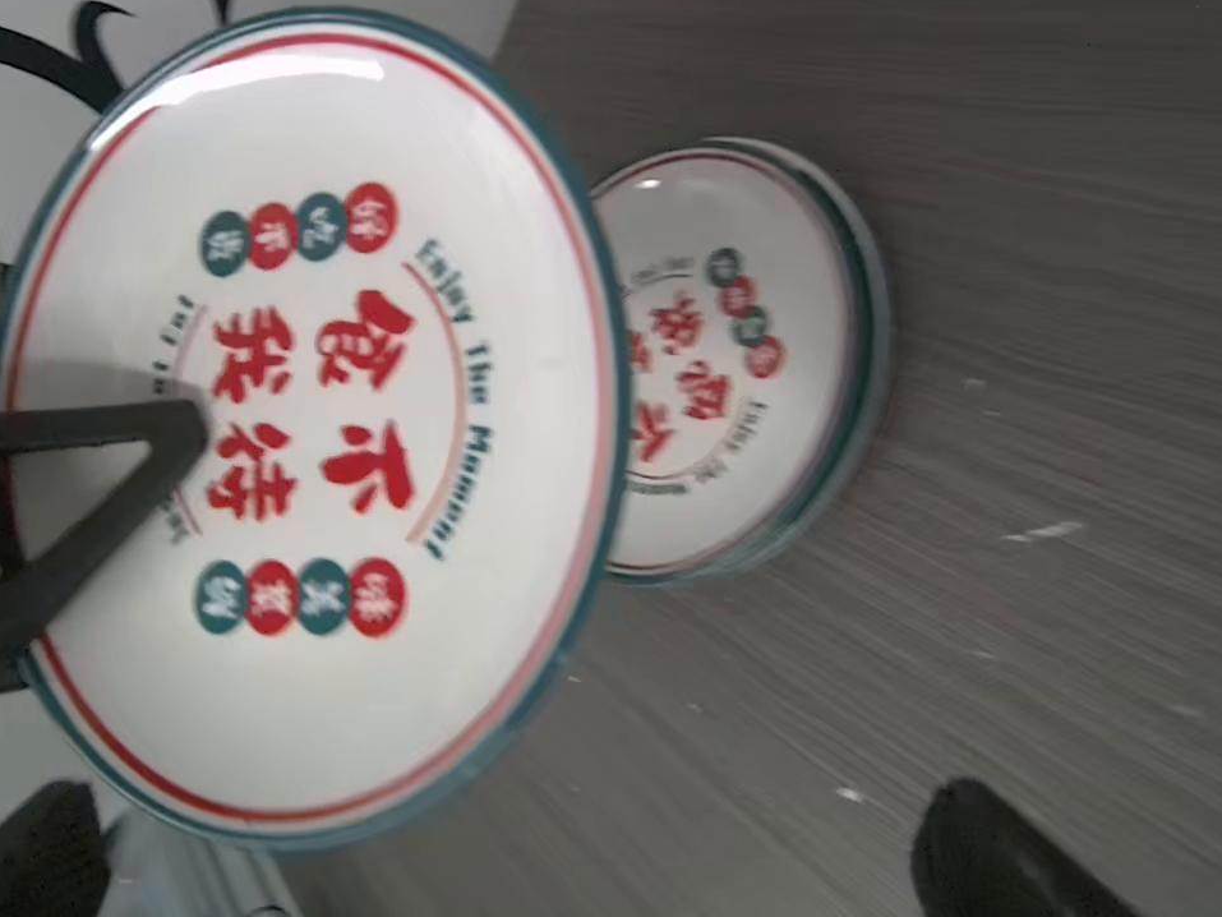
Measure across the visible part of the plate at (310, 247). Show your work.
Actual span ≈ 20.3 cm
Opposite edges: (260, 19), (368, 833)
Apparent span = √((368 − 260)² + (833 − 19)²) = 821 px
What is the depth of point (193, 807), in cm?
22.1
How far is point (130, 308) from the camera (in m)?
0.262
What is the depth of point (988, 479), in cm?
32.0
